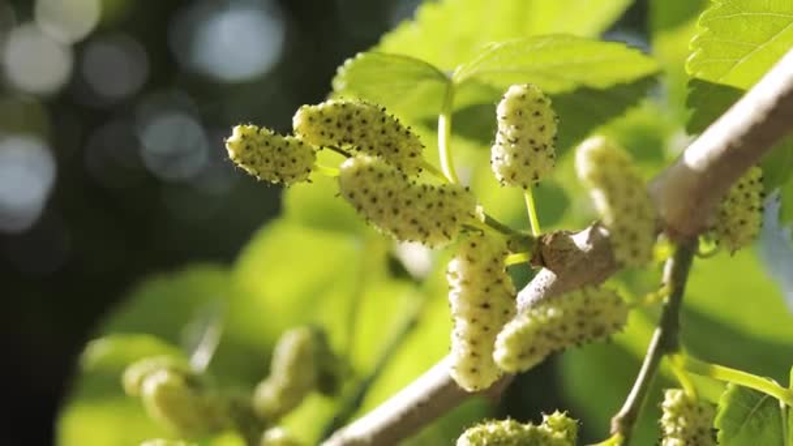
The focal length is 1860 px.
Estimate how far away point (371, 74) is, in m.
0.371
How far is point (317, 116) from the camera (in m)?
0.321
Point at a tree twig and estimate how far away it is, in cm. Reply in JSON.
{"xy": [659, 339], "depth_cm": 29.0}
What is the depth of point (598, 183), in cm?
27.3
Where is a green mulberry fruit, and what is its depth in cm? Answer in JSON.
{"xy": [478, 308], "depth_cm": 30.7}
